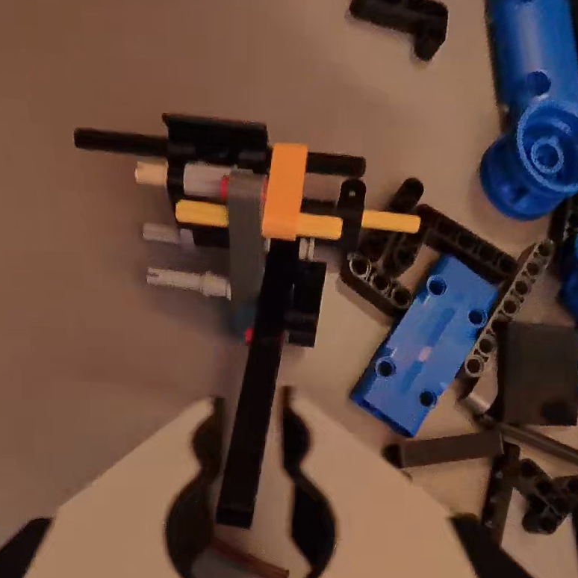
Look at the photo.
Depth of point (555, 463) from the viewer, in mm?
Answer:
Its depth is about 198 mm.
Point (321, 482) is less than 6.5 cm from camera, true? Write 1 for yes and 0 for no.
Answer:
0
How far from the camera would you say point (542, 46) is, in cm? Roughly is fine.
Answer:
Roughly 24 cm from the viewpoint.
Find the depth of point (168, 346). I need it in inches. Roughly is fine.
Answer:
That's 7 in.
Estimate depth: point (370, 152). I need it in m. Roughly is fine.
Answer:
I'd say 0.22 m.
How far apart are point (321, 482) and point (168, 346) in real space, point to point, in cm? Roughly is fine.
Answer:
Somewhere around 9 cm.
